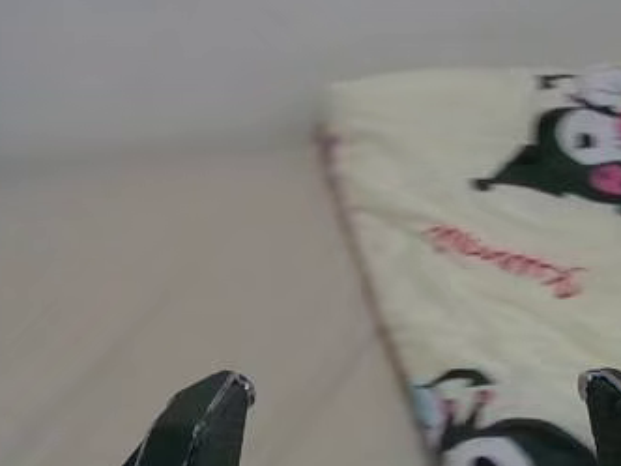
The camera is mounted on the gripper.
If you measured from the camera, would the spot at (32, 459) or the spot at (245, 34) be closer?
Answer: The spot at (32, 459).
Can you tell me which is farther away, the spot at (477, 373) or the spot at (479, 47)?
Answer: The spot at (479, 47).
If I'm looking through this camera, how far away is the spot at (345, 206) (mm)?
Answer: About 785 mm.
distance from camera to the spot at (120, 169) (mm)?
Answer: About 862 mm.
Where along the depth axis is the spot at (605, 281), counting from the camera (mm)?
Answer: About 659 mm.
